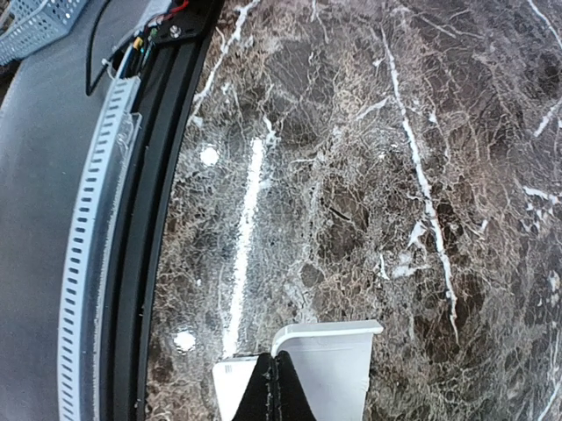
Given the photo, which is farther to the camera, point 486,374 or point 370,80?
point 370,80

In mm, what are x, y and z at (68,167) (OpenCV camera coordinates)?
(-242, -51, 296)

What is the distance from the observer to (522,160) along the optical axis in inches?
7.35

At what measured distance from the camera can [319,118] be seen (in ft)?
0.776

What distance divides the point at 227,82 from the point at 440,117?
194 millimetres

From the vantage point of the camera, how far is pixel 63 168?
0.299m

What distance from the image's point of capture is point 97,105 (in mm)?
308

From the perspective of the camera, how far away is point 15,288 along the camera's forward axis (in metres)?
0.284

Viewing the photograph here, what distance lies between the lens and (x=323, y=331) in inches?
3.53

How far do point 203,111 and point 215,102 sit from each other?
0.048 ft

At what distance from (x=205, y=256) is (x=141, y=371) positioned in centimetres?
12.3

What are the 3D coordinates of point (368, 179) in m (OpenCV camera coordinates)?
(0.071, -0.024, 0.216)

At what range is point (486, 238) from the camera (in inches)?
7.25

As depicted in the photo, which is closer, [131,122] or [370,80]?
[370,80]

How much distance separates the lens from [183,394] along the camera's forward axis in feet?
0.691

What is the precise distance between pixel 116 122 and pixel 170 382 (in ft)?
0.877
